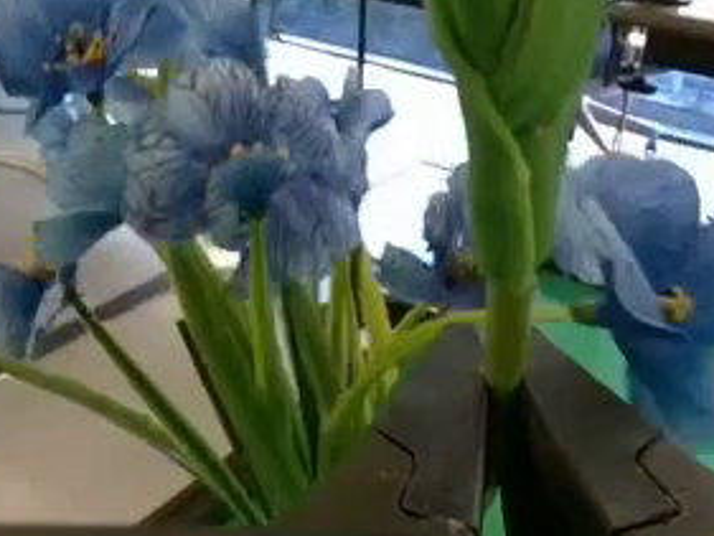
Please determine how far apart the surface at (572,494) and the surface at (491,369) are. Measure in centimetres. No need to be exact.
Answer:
approx 2 centimetres
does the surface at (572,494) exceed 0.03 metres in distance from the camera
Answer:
yes
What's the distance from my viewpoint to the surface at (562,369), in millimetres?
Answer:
The camera is 89 millimetres from the surface at (562,369).
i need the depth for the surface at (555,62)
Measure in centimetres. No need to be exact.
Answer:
It's about 8 centimetres away.
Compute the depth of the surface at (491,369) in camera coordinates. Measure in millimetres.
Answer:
That's 89 millimetres.
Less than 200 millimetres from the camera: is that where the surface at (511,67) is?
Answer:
yes
